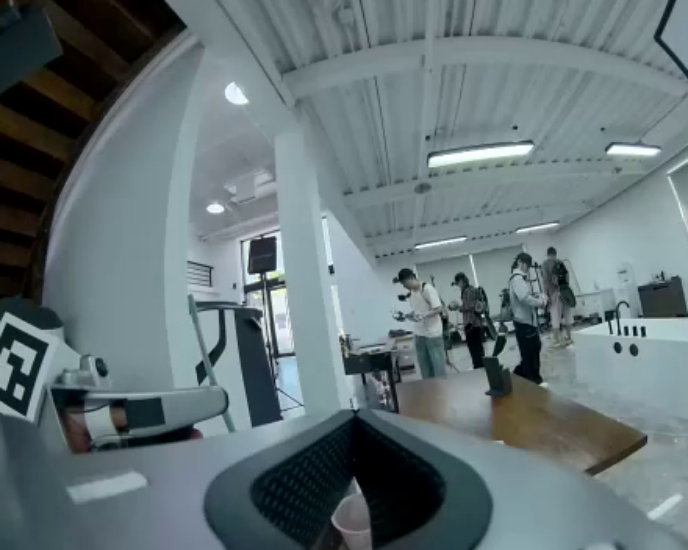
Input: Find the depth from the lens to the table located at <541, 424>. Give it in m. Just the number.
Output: 0.47
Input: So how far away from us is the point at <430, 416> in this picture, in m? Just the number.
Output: 0.75
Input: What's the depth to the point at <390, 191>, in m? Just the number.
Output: 3.09
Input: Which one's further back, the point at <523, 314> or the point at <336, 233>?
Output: point at <336, 233>
